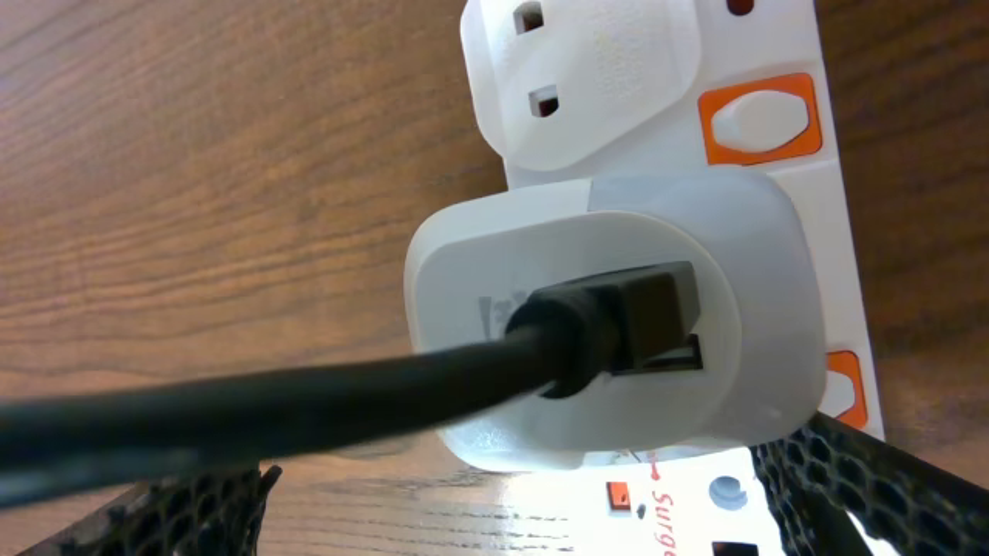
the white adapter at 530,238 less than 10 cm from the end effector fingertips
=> Yes
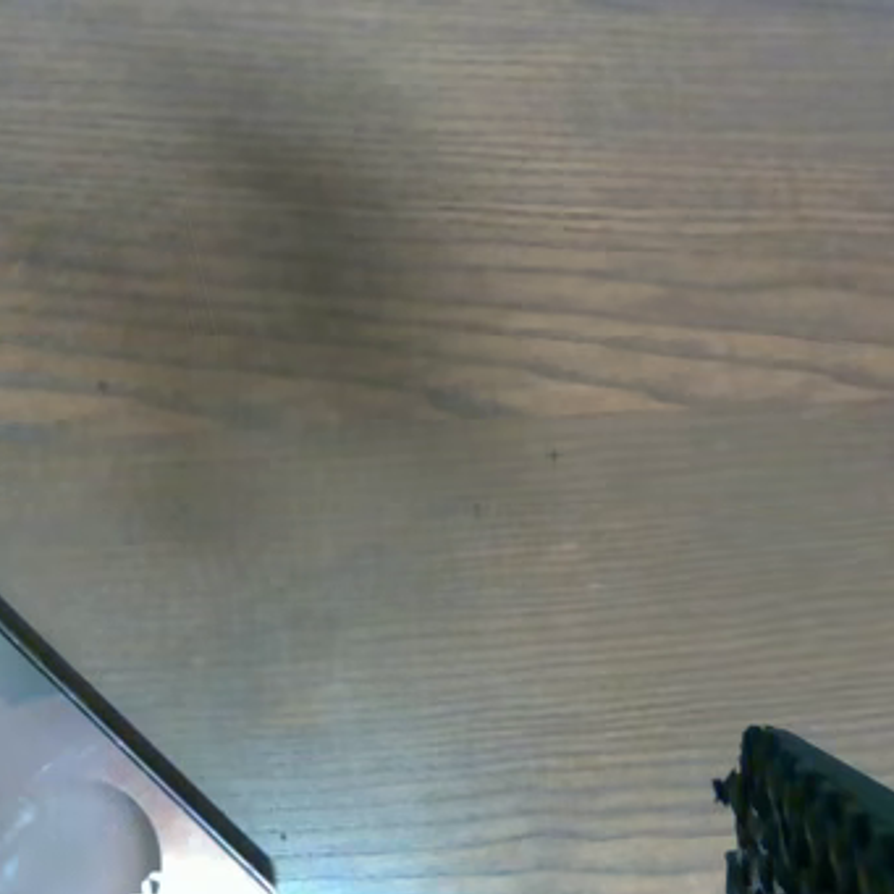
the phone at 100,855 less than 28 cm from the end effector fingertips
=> Yes
